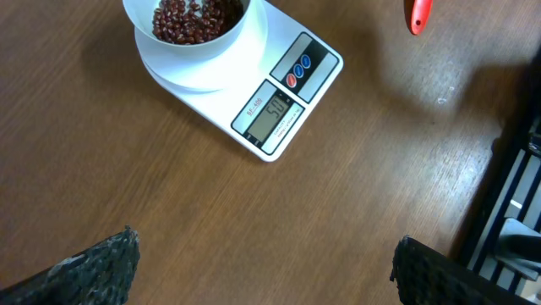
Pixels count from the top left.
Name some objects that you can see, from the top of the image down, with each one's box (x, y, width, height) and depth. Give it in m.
white digital kitchen scale: [135, 0, 208, 162]; 0.302 m
white bowl: [123, 0, 137, 59]; 0.262 m

